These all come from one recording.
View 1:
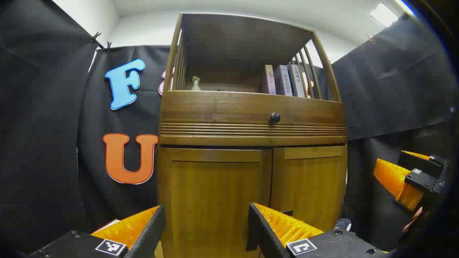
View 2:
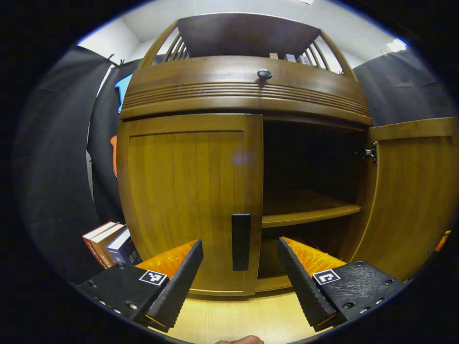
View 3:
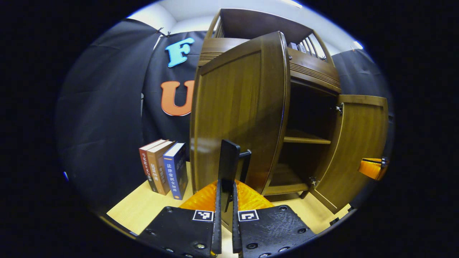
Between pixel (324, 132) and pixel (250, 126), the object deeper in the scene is pixel (324, 132).
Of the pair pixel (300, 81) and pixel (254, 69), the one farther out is pixel (300, 81).
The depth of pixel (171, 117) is 716mm.
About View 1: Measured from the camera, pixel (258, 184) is 386mm away.
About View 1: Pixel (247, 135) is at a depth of 399mm.
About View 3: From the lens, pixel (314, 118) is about 451mm away.
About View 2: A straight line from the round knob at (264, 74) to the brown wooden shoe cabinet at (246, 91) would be 52mm long.
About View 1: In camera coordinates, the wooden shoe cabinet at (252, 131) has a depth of 403mm.
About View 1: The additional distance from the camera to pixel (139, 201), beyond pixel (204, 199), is 315mm.
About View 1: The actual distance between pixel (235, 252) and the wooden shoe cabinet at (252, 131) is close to 389mm.
